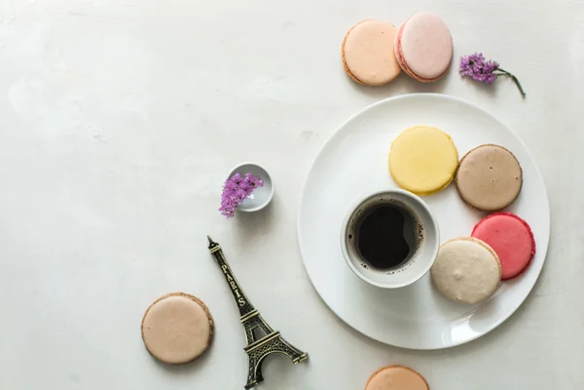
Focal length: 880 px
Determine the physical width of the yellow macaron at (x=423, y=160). ~0.045 meters
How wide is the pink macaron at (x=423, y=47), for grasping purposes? ~0.045 meters
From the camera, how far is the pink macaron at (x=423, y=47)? ~0.584 meters
